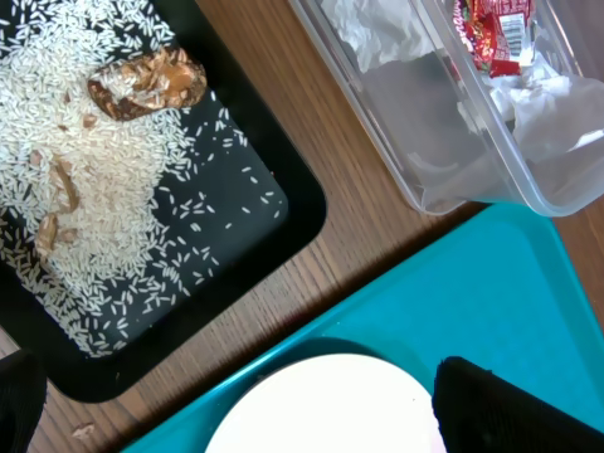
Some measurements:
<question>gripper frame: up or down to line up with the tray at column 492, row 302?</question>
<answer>Down.</answer>
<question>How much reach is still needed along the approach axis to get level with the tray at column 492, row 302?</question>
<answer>~19.2 centimetres.</answer>
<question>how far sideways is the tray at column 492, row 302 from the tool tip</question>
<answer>19.8 centimetres right.</answer>
